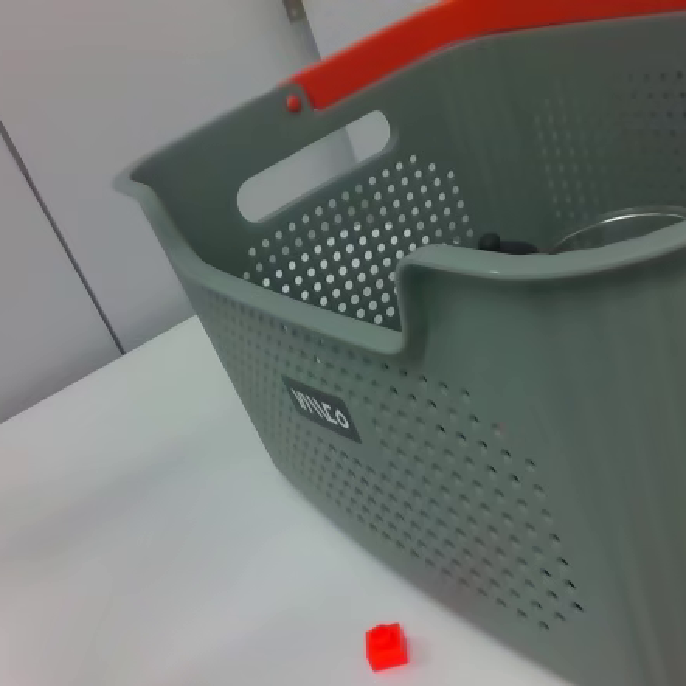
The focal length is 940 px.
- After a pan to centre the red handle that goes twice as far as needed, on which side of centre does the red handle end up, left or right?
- left
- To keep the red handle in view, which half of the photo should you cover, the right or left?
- left
